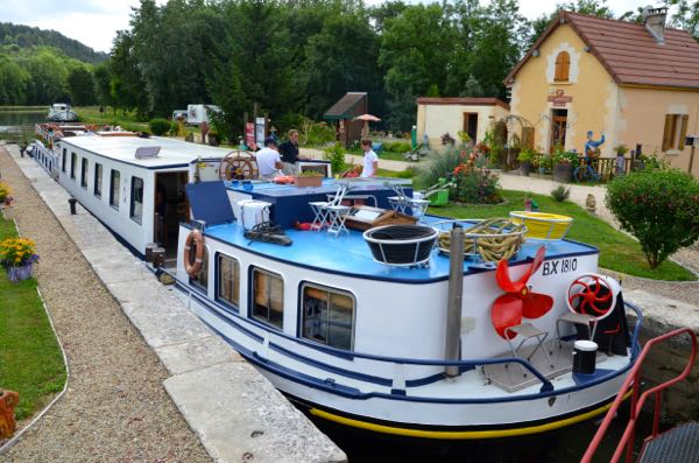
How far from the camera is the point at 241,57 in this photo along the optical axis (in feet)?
101

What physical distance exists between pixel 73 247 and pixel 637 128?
1977 centimetres

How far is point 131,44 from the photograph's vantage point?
57.0m

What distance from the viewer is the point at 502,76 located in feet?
136

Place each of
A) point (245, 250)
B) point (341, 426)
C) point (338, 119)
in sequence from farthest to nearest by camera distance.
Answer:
1. point (338, 119)
2. point (245, 250)
3. point (341, 426)

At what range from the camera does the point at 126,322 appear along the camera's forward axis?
24.0 feet

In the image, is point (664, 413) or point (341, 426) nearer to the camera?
point (341, 426)

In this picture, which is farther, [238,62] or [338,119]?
[338,119]

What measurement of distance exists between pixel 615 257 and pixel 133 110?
63.6 metres

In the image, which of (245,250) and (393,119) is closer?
(245,250)

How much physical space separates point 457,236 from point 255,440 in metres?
2.37

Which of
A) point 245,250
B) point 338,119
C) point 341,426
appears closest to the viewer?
point 341,426

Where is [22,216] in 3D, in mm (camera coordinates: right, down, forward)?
(-7370, -342, 14117)

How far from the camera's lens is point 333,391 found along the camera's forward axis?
5.96 meters

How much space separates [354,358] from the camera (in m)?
6.00

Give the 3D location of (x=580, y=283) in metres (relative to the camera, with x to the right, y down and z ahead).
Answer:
(2.51, 0.57, 6.80)

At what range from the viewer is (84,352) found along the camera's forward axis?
650 centimetres

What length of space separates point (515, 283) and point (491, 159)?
63.1 feet

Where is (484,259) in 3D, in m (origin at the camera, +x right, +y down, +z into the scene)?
(1.34, 0.28, 6.25)

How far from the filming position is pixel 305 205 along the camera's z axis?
812 cm

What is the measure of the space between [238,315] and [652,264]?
7597 mm

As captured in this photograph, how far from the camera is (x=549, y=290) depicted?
6754 mm

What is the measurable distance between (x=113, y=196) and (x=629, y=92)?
18.2 m
